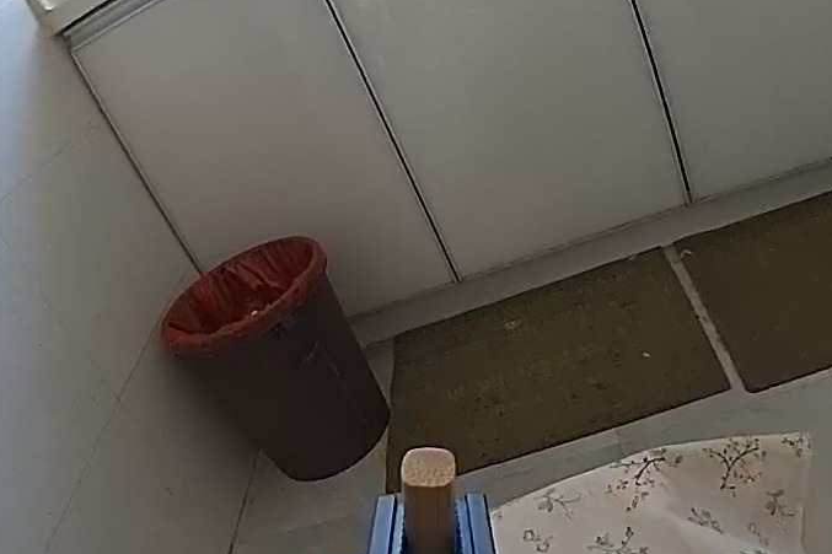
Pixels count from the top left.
[request] Should the bin at (263, 331) be slid right or left to be centred horizontally, assuming the camera doesn't move?
[reply] Right.
[request] Does the bin at (263, 331) have a width larger than 10 cm?
[reply] Yes.
